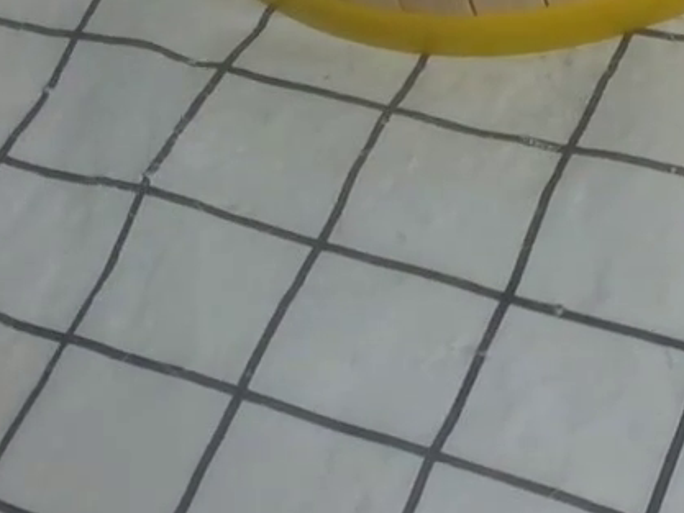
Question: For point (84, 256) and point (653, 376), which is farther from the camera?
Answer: Point (84, 256).

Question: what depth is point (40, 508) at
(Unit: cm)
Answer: 34.0 cm.

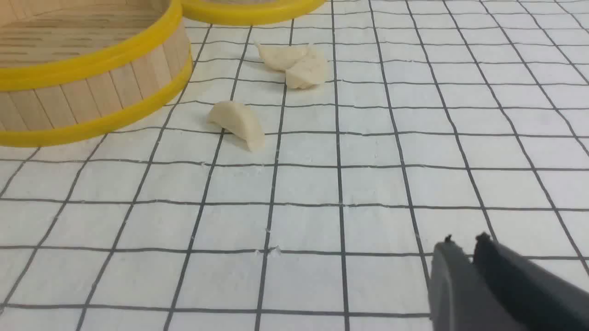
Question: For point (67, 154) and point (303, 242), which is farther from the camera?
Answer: Point (67, 154).

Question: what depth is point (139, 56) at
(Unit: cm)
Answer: 34.0 cm.

